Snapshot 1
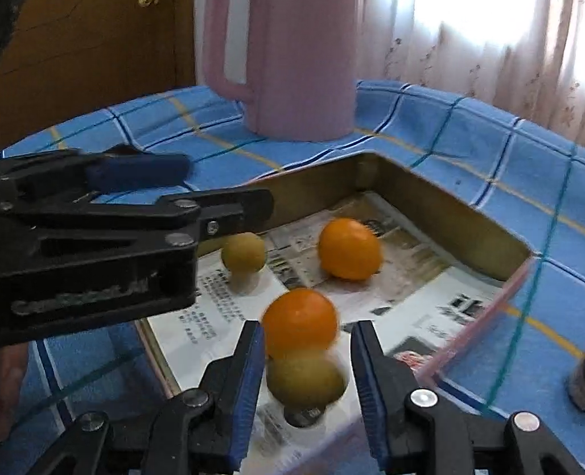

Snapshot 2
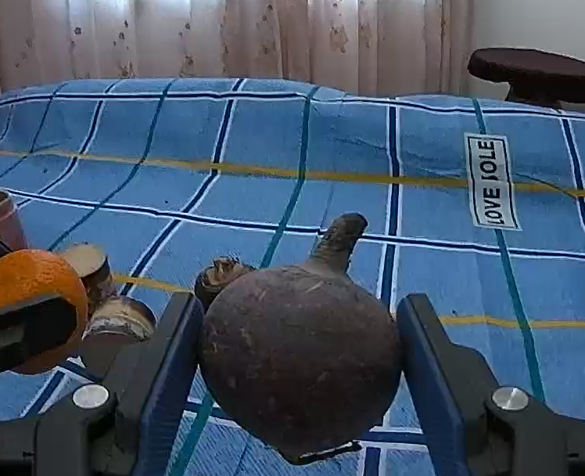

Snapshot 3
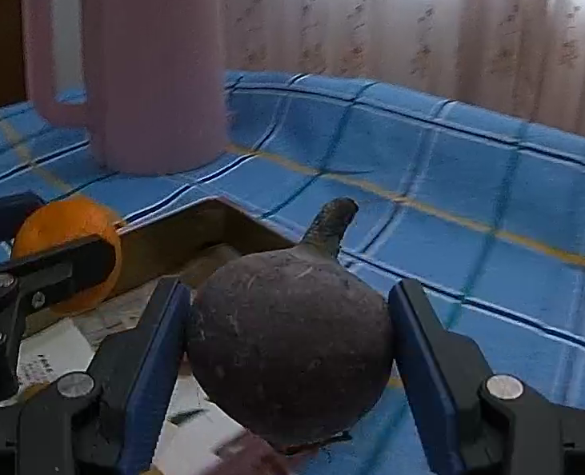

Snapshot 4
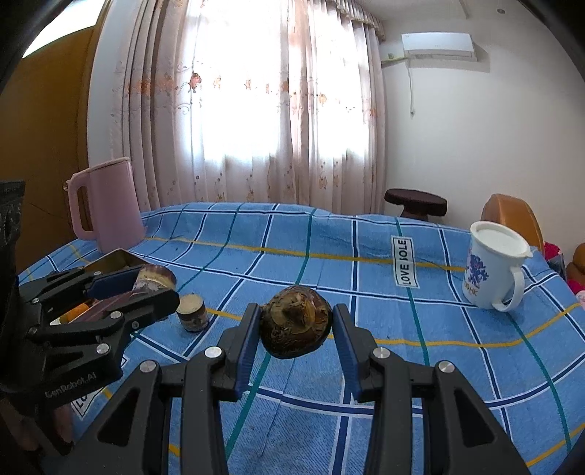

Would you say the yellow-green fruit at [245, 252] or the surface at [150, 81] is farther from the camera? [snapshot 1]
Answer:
The surface at [150, 81]
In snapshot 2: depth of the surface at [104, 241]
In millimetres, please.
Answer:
Approx. 322 mm
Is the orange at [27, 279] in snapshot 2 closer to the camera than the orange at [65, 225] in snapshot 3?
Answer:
Yes
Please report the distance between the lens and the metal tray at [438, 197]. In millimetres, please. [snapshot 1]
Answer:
Approx. 218 mm
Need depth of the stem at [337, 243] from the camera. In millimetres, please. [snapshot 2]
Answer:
Approx. 126 mm
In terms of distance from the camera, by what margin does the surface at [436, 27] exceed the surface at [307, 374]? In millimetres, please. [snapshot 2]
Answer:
Approx. 1906 mm
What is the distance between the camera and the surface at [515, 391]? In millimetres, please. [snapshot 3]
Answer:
Approx. 76 mm
